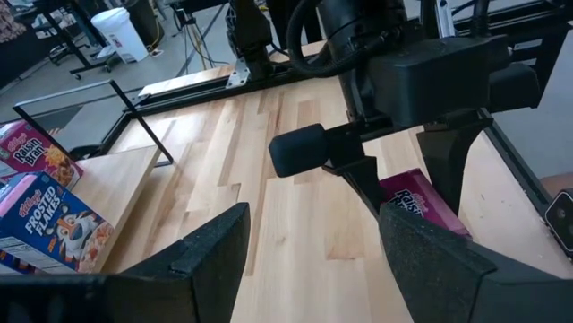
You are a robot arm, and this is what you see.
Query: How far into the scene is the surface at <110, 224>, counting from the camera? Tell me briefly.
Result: Maybe 40.9 cm.
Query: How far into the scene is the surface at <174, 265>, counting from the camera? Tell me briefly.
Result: Maybe 6.1 cm.
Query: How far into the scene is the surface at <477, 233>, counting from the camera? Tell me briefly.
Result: Maybe 30.7 cm.
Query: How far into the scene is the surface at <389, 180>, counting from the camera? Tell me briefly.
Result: Maybe 23.3 cm.
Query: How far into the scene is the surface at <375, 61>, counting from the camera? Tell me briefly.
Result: Maybe 17.6 cm.
